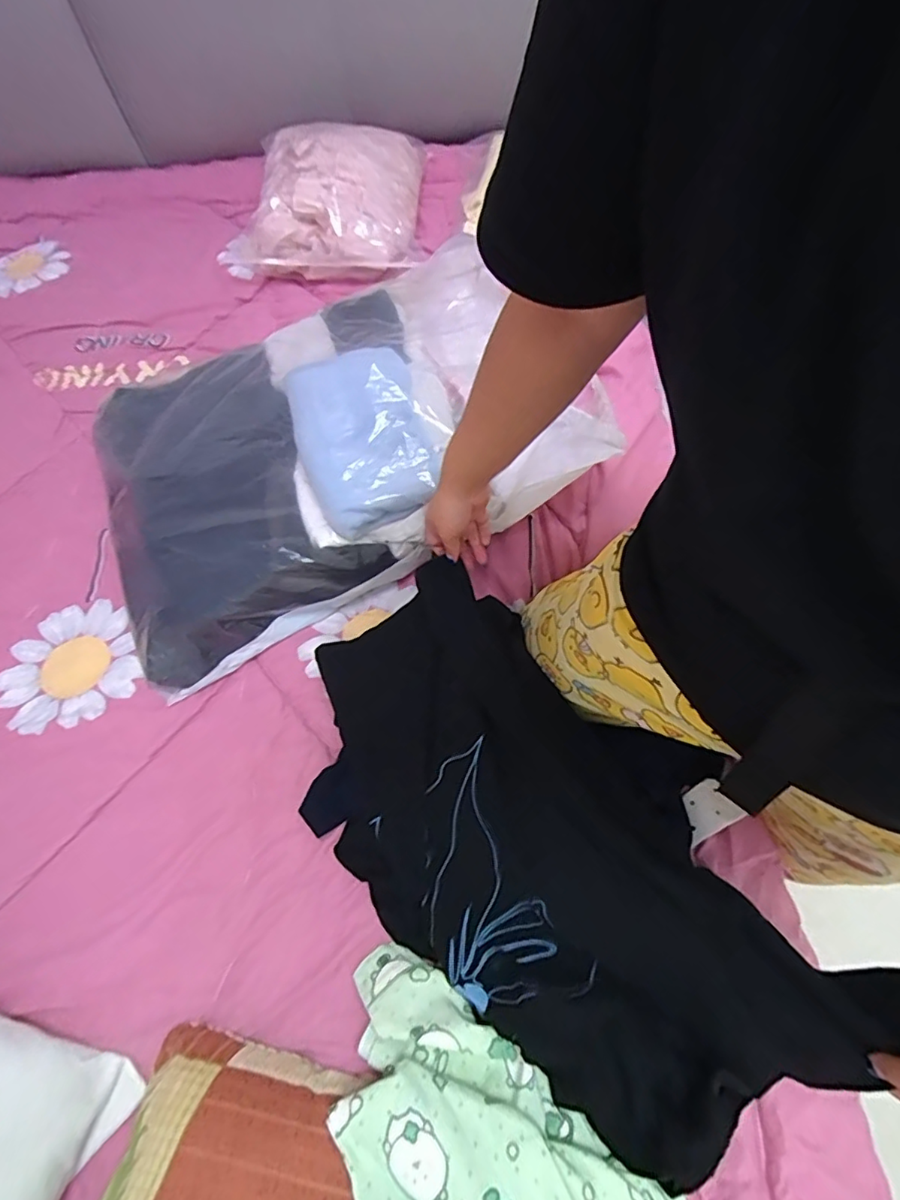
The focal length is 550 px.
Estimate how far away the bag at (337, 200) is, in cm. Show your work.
Edge pixels: (229, 244), (415, 243)
True size: about 32.4 cm
Size in pixels = sqrt((415 - 229)^2 + (244 - 243)^2) = 186 px
Depth = focal length * true size / size in pixels = 550 * 32.4 / 186 = 95.8 cm
